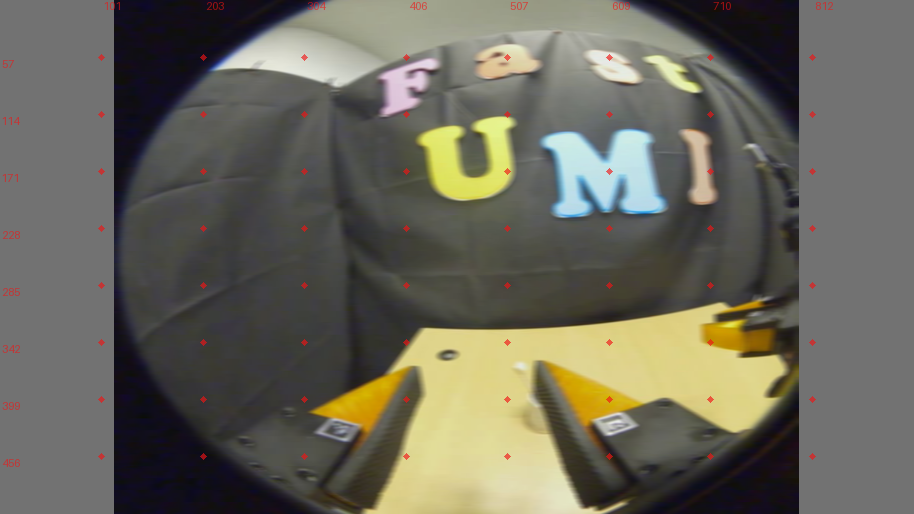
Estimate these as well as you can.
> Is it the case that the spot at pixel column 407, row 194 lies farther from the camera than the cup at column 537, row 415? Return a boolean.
True
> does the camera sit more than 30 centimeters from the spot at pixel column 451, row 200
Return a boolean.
True
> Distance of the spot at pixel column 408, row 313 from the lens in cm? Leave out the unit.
94.7
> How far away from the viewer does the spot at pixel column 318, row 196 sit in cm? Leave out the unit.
86.7
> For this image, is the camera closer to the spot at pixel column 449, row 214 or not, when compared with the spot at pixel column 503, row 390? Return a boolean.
False
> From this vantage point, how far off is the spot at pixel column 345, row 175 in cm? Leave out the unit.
91.8
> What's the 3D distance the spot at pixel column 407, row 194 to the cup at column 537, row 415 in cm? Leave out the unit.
86.0
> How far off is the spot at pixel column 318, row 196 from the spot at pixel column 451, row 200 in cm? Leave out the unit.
58.0
